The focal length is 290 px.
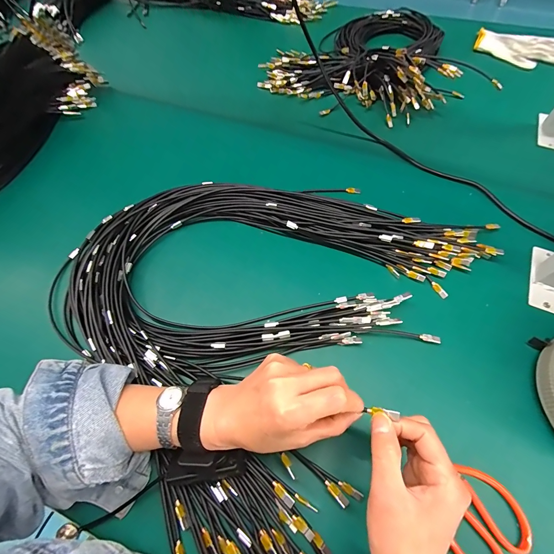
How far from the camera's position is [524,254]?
412 mm

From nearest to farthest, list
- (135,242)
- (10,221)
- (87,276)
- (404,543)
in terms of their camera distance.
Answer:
(404,543) → (87,276) → (135,242) → (10,221)

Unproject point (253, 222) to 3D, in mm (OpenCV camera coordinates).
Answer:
(-36, -83, 449)

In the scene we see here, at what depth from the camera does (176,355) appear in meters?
0.35

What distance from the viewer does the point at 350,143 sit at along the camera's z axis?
0.55 meters

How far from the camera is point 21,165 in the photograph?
0.56 meters

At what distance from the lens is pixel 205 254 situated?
0.44 meters

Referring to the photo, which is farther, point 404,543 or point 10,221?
point 10,221

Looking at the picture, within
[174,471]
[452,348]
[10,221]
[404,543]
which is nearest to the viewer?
[404,543]

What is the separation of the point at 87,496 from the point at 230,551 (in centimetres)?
14.4

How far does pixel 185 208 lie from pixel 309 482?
394 millimetres

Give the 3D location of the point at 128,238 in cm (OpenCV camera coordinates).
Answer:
(-21.5, -5.6, 42.5)

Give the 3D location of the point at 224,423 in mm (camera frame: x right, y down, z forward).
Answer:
(-44, 122, 245)

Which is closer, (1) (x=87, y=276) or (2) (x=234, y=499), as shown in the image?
(2) (x=234, y=499)

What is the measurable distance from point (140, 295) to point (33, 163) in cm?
41.4

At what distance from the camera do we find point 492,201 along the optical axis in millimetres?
463

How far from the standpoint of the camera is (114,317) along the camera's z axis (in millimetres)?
362

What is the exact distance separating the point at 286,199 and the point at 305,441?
12.60 inches

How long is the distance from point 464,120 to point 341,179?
28.3 centimetres

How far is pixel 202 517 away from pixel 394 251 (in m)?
0.37

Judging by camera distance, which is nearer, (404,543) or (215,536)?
(404,543)

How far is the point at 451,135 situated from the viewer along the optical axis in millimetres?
556

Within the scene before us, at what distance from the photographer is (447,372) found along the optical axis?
33.5 cm
